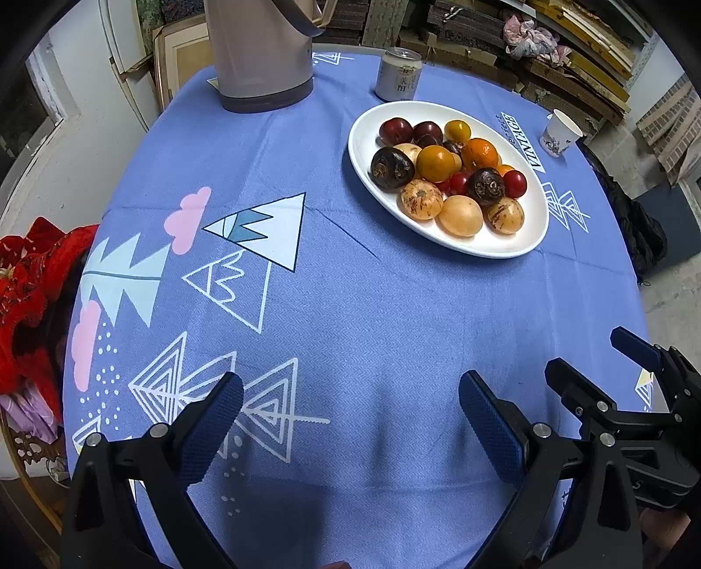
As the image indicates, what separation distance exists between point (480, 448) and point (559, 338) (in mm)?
157

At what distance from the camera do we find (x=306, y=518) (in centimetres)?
16.6

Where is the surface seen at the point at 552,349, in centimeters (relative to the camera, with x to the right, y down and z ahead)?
(22.3, 5.7, 23.5)

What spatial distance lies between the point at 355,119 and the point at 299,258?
0.232 metres

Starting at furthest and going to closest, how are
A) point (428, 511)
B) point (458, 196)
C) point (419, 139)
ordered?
point (419, 139) > point (458, 196) > point (428, 511)

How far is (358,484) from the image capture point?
18.1 cm

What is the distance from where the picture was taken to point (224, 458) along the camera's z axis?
0.580 ft

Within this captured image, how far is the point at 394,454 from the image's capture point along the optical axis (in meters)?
0.192

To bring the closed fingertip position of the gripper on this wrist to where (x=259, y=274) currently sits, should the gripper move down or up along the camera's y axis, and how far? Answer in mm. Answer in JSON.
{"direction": "up", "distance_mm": 56}

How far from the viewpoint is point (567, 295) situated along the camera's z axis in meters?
0.260

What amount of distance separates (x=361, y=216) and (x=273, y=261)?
0.317 feet

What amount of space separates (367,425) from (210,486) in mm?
149

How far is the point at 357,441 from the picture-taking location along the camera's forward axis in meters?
0.194

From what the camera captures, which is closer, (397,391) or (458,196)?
(397,391)

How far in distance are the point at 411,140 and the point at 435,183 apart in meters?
0.088

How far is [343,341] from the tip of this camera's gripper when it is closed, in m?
0.090

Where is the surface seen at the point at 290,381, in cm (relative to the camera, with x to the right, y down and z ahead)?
(-4.9, 6.7, 20.5)

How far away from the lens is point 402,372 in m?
0.217

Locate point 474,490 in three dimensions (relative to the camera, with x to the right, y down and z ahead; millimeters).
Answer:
(113, 177, 182)

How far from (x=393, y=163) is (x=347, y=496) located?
11.66 inches

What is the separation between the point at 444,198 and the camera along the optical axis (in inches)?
10.33

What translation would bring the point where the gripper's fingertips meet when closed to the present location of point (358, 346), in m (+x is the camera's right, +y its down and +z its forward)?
(0.005, 0.005, 0.089)

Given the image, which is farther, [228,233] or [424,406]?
[228,233]

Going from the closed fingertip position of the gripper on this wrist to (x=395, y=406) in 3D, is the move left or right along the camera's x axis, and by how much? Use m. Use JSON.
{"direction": "right", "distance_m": 0.036}

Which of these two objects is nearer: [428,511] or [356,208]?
[428,511]

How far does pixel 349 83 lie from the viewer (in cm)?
35.6

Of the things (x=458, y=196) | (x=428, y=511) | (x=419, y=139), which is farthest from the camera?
(x=419, y=139)
